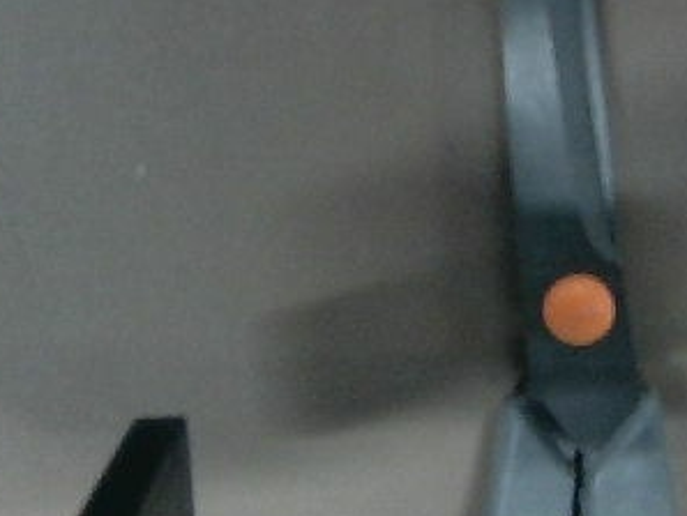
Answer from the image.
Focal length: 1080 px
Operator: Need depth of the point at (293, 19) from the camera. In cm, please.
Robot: Approximately 14.3 cm.
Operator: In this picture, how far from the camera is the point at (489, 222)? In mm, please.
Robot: That's 153 mm.
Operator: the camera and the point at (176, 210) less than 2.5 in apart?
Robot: No.
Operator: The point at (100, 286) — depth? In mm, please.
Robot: Approximately 161 mm.
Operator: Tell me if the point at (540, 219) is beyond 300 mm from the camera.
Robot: No.
